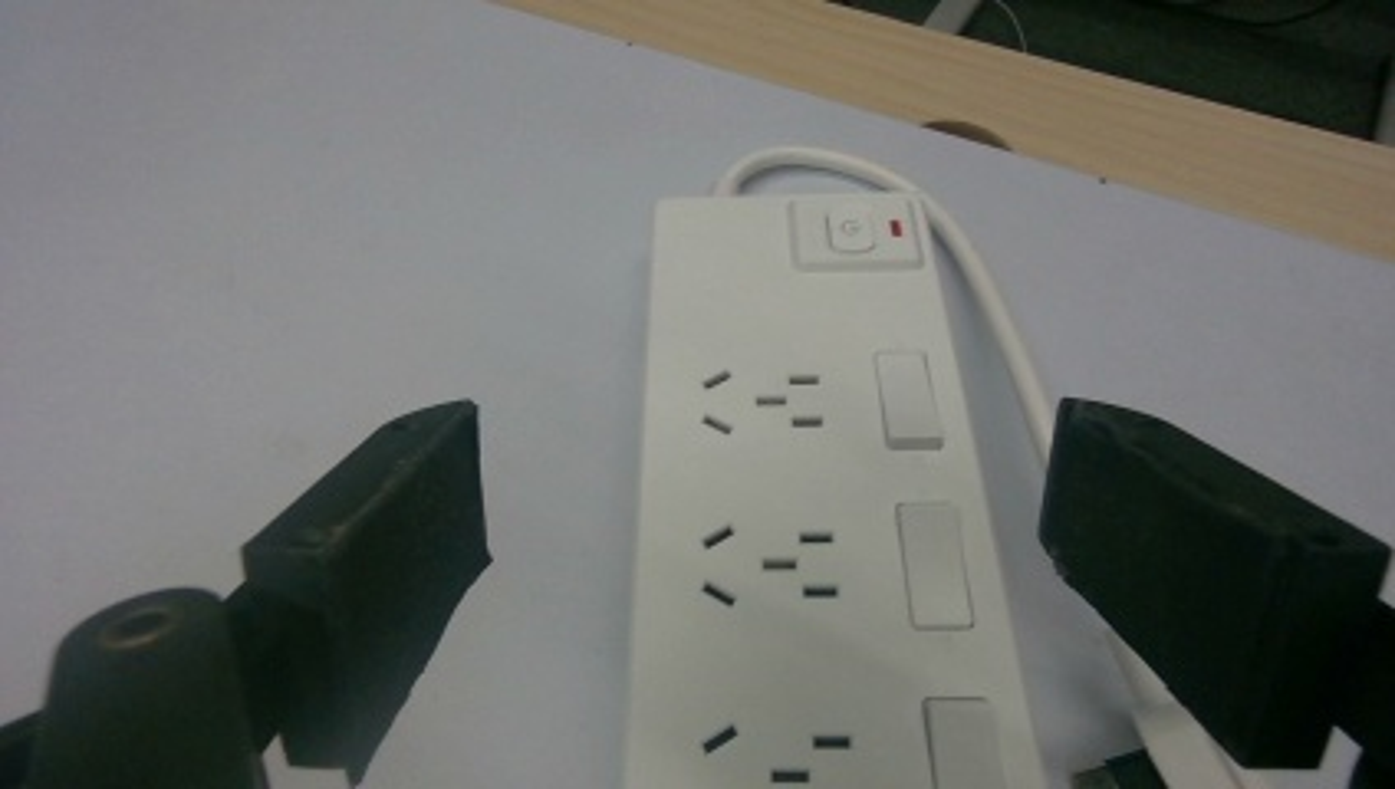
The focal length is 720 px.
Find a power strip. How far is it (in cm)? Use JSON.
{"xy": [827, 675], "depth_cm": 15.4}
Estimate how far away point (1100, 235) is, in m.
0.244
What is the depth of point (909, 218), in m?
0.217
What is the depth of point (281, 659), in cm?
6.5
